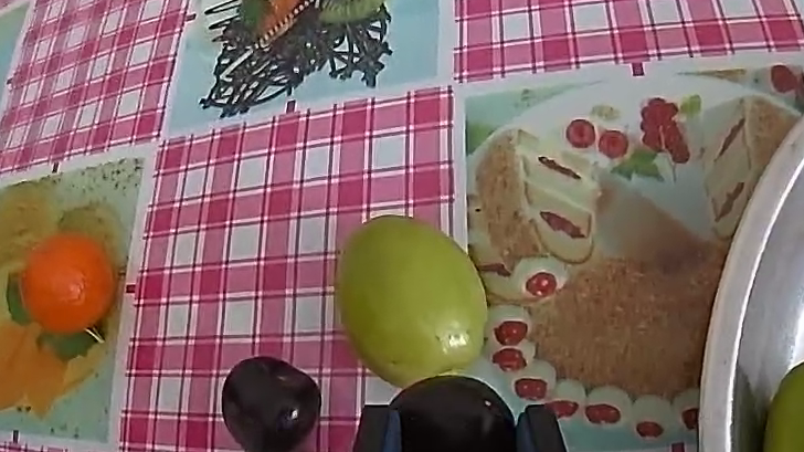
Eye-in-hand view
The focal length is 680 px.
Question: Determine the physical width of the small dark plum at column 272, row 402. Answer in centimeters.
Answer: My estimate is 2.8cm.

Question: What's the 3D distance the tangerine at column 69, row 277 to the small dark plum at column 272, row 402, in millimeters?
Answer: About 94mm, straight-line.

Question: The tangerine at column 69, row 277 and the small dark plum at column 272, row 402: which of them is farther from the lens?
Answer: The tangerine is further.

